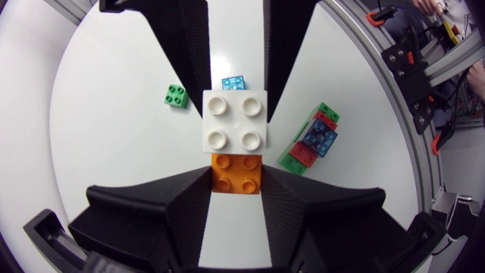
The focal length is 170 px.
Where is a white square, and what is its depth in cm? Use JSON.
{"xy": [235, 108], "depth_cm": 8.1}
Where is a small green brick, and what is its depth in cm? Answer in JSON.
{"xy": [176, 97], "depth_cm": 24.4}
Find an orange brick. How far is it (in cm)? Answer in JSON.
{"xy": [236, 167], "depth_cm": 10.1}
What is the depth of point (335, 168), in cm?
21.6
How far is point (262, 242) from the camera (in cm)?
21.3
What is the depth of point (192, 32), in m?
0.073
